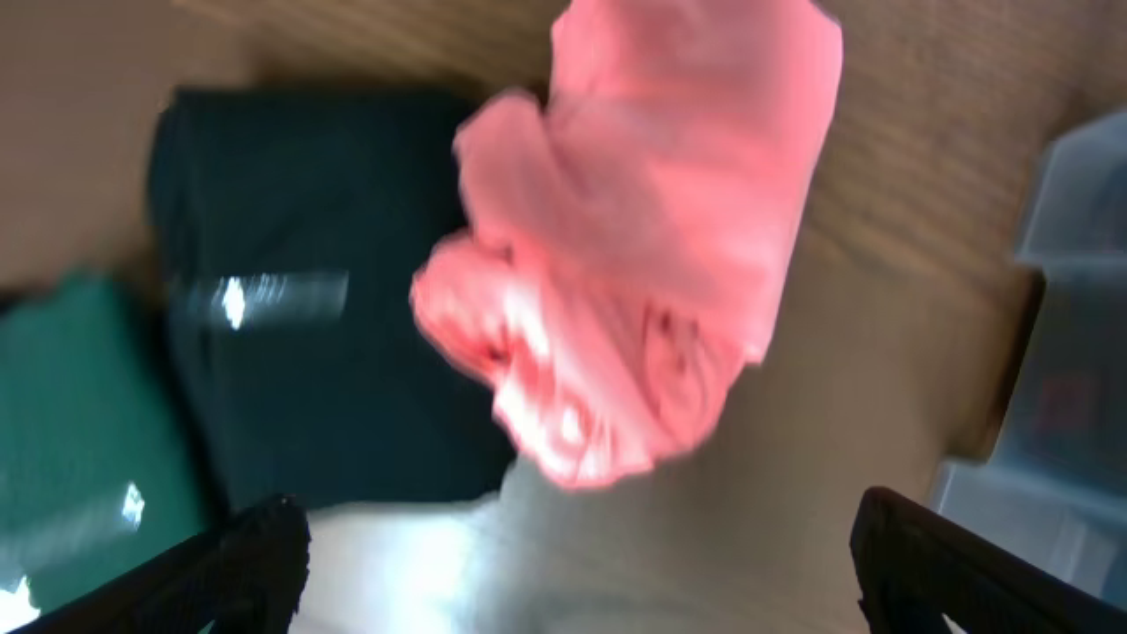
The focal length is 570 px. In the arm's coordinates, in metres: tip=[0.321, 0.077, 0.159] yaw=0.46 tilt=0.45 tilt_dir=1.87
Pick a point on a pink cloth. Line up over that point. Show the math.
Pink cloth: pixel (601, 298)
Where the gripper would land: (539, 398)
Error right in the image ≈ 0.023 m
Error up in the image ≈ 0.040 m
Image right, in the arm's axes = (cos(yaw), sin(yaw)) = (cos(0.46), sin(0.46)) = (0.896, 0.444)
Image up, in the arm's axes = (-sin(yaw), cos(yaw)) = (-0.444, 0.896)
Move = error right * image right + error up * image up = 0.023 * (0.896, 0.444) + 0.040 * (-0.444, 0.896) = (0.003, 0.046) m
Target = tip + move = (0.321, 0.077) + (0.003, 0.046) = (0.324, 0.123) m
Length of the move = sqrt(0.003^2 + 0.046^2) = 0.046 m
Lined up already (within 0.02 m)? 0.046 >= 0.02, so no
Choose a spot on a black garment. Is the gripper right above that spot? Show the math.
Black garment: pixel (303, 182)
Where the gripper would land: (539, 398)
Error right in the image ≈ -0.088 m
Error up in the image ≈ 0.083 m
Image right, in the arm's axes = (cos(yaw), sin(yaw)) = (cos(0.46), sin(0.46)) = (0.896, 0.444)
Image up, in the arm's axes = (-sin(yaw), cos(yaw)) = (-0.444, 0.896)
Move = error right * image right + error up * image up = -0.088 * (0.896, 0.444) + 0.083 * (-0.444, 0.896) = (-0.116, 0.035) m
Target = tip + move = (0.321, 0.077) + (-0.116, 0.035) = (0.205, 0.112) m
Length of the move = sqrt((-0.116)^2 + 0.035^2) = 0.121 m
Lined up (within 0.02 m)? 0.121 >= 0.02, so no
